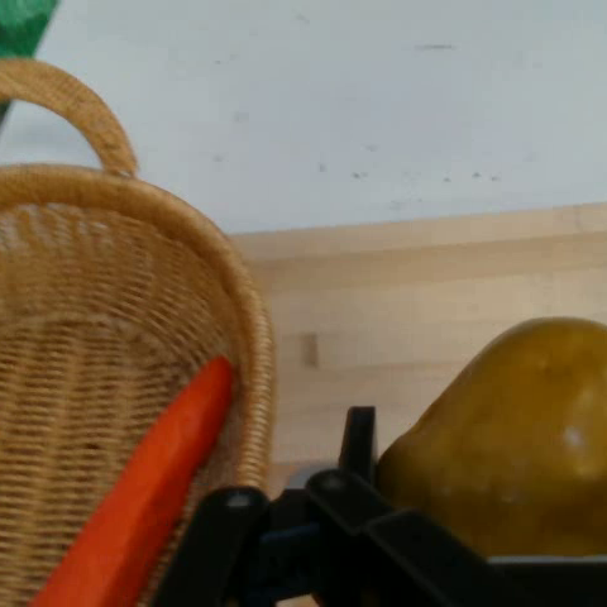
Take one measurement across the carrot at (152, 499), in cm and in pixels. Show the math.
Physical size: about 3.1 cm
Opposite edges: (120, 477), (180, 518)
Size in the image = sqrt((180 - 120)^2 + (518 - 477)^2) = 73 px
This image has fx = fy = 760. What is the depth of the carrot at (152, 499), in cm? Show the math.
Distance = focal length * physical size / size in the image = 760 * 3.1 / 73 = 32.3 cm
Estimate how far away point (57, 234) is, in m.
0.396
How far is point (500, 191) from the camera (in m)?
0.456
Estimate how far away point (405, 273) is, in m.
0.411
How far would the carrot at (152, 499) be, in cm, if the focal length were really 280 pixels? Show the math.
Distance = focal length * physical size / size in the image = 280 * 3.1 / 73 = 11.9 cm
